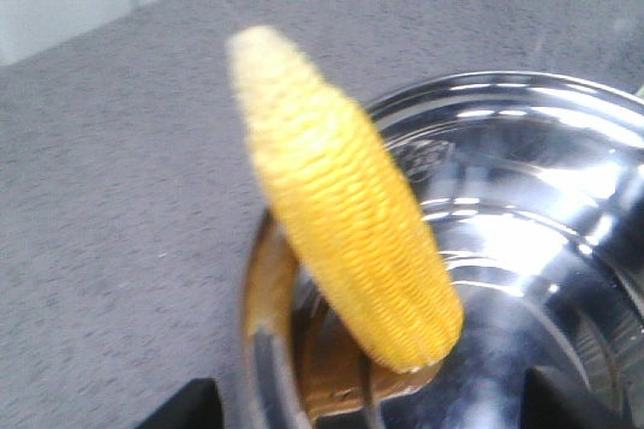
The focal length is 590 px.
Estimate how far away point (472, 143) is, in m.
0.298
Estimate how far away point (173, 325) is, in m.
0.339
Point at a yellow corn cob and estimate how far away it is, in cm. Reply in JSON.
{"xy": [345, 207], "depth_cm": 18.6}
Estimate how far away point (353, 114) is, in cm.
18.0
